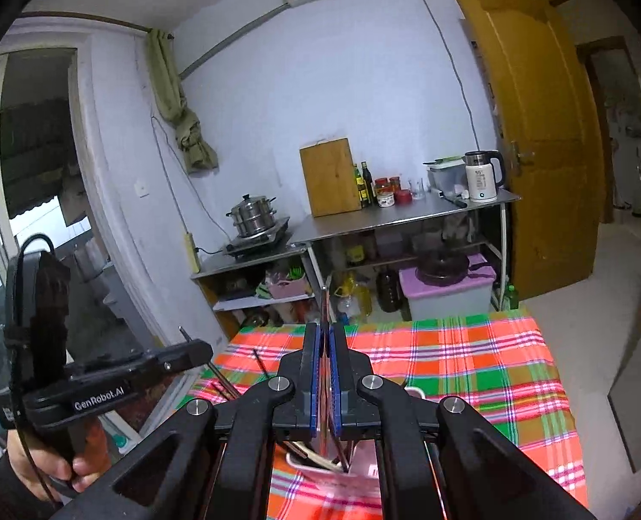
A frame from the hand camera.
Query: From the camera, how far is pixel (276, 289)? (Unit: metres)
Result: Pixel (276, 289) sits about 1.42 m away.
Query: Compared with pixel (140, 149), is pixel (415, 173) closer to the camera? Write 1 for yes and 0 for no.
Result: 0
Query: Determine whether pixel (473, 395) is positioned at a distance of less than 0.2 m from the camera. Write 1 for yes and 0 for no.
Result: 0
